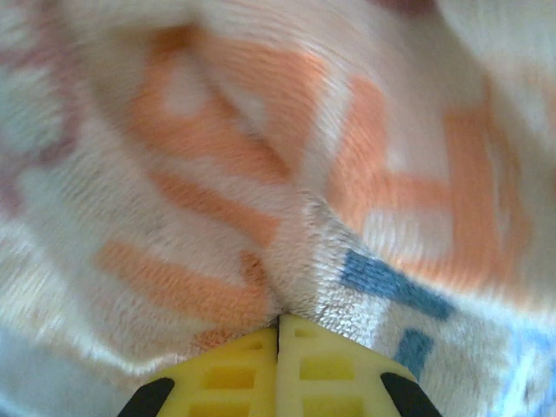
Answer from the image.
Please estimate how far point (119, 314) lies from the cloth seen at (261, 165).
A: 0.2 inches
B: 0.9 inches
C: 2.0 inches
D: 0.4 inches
C
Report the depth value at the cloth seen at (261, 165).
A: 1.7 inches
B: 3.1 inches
B
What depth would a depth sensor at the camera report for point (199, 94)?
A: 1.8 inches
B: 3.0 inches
B
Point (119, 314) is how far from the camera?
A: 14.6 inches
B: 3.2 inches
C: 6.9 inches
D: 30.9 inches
B
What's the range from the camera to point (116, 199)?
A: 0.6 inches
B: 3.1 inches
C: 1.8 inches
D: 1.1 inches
B
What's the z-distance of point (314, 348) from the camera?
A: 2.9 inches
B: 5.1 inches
A
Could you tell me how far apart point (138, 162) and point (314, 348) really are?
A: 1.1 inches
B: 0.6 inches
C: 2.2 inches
C
